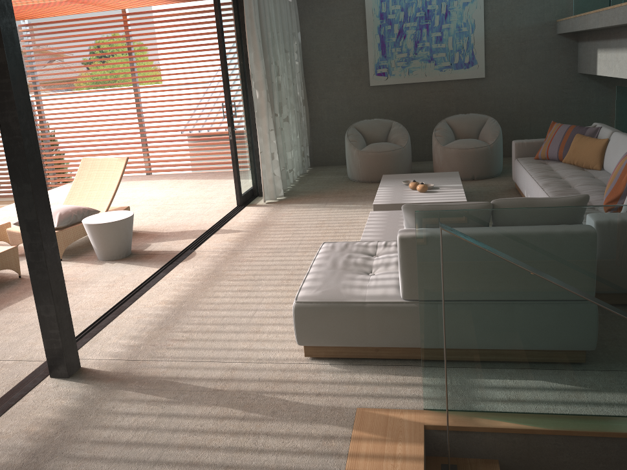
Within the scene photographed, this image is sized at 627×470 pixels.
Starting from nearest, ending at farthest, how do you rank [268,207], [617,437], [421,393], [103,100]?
[617,437] → [421,393] → [268,207] → [103,100]

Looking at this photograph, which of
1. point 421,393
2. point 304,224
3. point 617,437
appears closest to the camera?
point 617,437

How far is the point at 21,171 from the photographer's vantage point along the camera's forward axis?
3023mm

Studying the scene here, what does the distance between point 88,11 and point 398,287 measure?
8140mm

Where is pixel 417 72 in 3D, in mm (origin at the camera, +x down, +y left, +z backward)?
(-2470, -1586, -8532)

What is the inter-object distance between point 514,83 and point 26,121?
7.20 metres

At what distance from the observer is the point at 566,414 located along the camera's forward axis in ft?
8.73

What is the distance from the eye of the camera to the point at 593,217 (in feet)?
7.78

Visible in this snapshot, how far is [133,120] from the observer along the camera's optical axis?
16.8 meters

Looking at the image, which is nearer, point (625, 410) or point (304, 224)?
point (625, 410)

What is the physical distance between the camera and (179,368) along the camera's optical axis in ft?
11.1

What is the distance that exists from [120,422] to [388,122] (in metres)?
6.19

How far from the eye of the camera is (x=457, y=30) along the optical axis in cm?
825

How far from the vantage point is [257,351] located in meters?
3.48

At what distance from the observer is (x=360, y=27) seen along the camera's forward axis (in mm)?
8510

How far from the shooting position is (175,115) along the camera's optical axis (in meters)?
9.55

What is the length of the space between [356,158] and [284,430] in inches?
212

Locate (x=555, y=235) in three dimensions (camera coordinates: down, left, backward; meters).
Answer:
(0.00, -1.03, -2.42)

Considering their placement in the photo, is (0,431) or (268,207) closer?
(0,431)

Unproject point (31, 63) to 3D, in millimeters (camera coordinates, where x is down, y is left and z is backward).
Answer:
(-2994, 4914, -9786)

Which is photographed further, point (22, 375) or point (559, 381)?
point (22, 375)

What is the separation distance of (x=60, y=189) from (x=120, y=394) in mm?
7110

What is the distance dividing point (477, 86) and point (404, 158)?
74.5 inches
